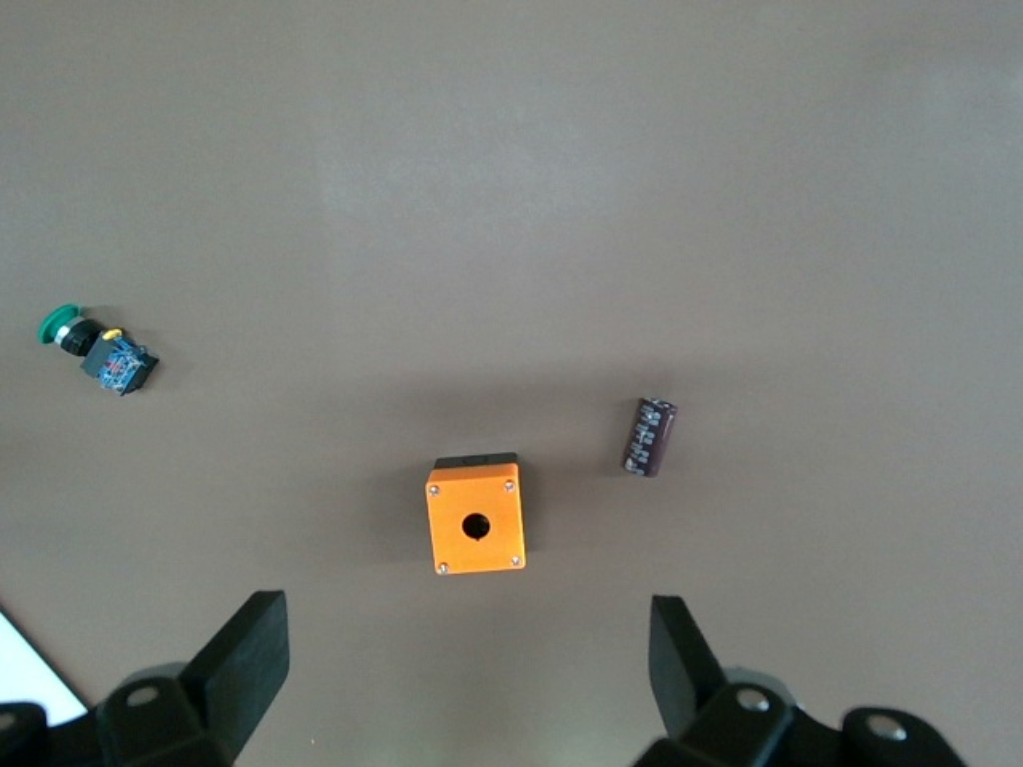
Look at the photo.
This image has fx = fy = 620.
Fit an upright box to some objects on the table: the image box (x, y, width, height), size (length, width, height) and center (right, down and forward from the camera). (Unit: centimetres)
1. orange control box: [425, 454, 101, 121], [8.0, 7.2, 6.2], [-2.7, 10.3, 51.2] cm
2. dark cylindrical capacitor: [622, 398, 56, 80], [6.4, 3.0, 2.6], [11.4, 4.4, 51.8] cm

